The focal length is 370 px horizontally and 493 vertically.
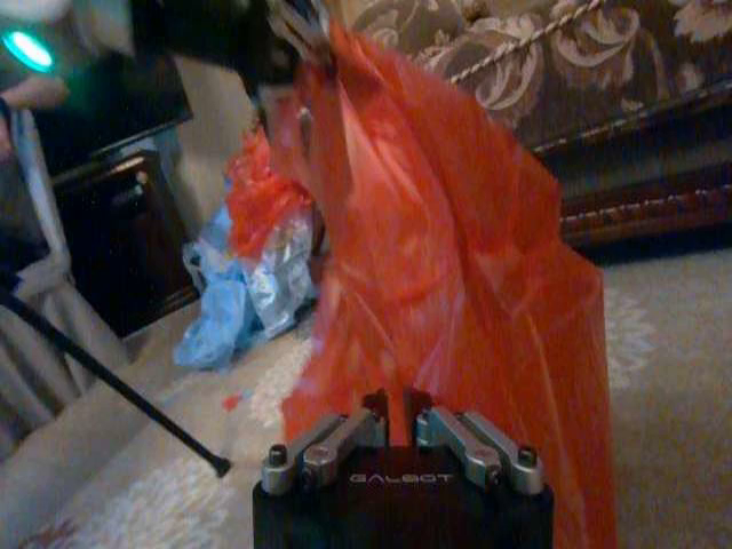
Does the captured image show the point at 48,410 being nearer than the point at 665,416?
No

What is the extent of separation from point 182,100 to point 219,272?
45.10 inches

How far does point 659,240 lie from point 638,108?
0.35 meters

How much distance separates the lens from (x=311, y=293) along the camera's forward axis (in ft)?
4.21

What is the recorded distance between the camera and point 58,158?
5.686 ft

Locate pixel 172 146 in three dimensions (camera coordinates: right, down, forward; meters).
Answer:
(-1.192, -0.605, 2.224)

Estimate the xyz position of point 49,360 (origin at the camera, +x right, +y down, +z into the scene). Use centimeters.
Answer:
(-120.5, 22.5, 138.4)

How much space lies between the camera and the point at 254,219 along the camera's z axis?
1280mm

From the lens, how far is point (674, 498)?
0.46 m

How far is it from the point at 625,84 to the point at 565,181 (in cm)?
19.3

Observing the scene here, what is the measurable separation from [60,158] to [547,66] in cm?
207.9

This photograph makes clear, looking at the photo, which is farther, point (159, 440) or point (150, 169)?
point (150, 169)

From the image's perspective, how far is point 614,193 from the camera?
791 millimetres

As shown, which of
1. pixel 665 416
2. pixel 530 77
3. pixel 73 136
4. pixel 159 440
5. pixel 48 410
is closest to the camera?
pixel 665 416

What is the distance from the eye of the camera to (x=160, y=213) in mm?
2074

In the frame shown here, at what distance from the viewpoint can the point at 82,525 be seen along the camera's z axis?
798 millimetres

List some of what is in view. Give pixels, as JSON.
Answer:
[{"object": "bag", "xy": [459, 286]}]

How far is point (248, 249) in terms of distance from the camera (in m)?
1.30
